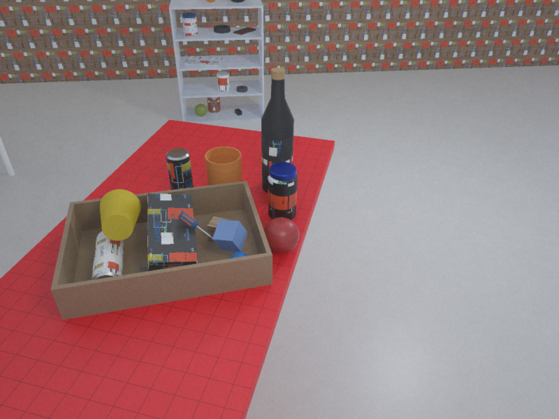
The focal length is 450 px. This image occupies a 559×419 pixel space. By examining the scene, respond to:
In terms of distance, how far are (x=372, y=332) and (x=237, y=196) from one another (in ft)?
2.670

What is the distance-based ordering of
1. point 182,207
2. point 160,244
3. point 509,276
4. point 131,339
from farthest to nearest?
point 509,276, point 182,207, point 160,244, point 131,339

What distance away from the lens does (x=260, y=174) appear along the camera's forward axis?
1.195 m

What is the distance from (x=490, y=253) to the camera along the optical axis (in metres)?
1.910

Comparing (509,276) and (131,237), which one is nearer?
(131,237)

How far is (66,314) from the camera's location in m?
0.792

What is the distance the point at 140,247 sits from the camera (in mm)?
951

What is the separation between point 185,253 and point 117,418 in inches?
12.03

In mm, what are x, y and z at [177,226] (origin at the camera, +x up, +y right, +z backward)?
(-34, -203, -900)

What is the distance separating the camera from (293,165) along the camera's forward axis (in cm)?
98.6

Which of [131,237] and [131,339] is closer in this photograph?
[131,339]

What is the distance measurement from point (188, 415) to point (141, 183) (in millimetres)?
656

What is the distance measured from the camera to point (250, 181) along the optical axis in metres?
1.170

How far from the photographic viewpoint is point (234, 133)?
1.390 meters

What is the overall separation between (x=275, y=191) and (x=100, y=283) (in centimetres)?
39.8

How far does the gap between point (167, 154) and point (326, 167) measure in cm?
45.0

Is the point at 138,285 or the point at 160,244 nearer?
the point at 138,285

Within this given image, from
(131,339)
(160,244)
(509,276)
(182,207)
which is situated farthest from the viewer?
(509,276)

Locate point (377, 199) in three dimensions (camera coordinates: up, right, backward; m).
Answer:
(0.050, 0.483, -2.222)

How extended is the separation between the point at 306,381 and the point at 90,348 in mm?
831

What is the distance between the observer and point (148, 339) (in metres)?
0.765

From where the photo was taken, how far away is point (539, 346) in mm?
1530

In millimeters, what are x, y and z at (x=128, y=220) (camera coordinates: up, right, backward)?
(-21, -287, -860)
